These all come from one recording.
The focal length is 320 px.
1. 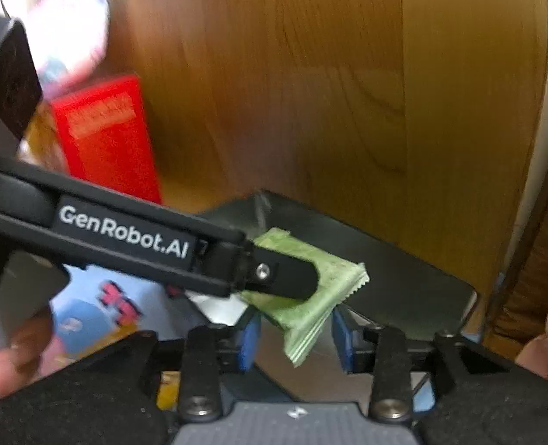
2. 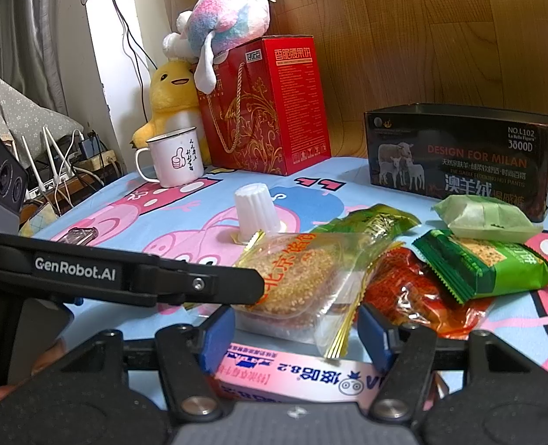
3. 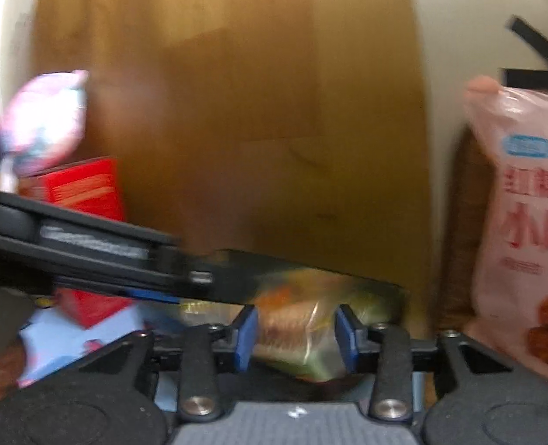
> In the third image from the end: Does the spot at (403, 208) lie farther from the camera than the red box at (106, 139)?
No.
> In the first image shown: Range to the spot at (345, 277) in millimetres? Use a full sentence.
The spot at (345, 277) has a depth from the camera of 138 mm.
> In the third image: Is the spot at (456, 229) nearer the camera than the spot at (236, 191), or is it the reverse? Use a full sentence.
Weighing the spot at (456, 229) against the spot at (236, 191) for camera distance, the nearer is the spot at (456, 229).
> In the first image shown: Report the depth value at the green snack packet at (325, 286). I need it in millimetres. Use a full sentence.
The green snack packet at (325, 286) lies at roughly 136 mm from the camera.
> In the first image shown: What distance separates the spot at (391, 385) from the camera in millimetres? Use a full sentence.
By my estimate, the spot at (391, 385) is 60 mm from the camera.
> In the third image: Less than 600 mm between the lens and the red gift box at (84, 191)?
Yes.
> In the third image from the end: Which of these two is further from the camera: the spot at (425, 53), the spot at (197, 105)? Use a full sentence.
Checking the spot at (425, 53) against the spot at (197, 105), the farther from the camera turns out to be the spot at (197, 105).
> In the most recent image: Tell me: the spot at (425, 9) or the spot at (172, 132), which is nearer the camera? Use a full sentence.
Of the spot at (172, 132) and the spot at (425, 9), the one nearer the lens is the spot at (425, 9).
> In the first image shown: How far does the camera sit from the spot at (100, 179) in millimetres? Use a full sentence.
The z-distance from the camera to the spot at (100, 179) is 297 mm.
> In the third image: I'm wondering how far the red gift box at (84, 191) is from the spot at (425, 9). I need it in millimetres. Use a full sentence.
Taking depth into account, the spot at (425, 9) and the red gift box at (84, 191) are 396 mm apart.
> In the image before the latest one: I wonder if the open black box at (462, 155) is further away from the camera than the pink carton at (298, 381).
Yes.
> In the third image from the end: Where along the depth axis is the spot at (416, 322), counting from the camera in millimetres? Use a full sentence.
In camera coordinates, the spot at (416, 322) has a depth of 158 mm.
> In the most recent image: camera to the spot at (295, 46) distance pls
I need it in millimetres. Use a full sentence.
By my estimate, the spot at (295, 46) is 256 mm from the camera.
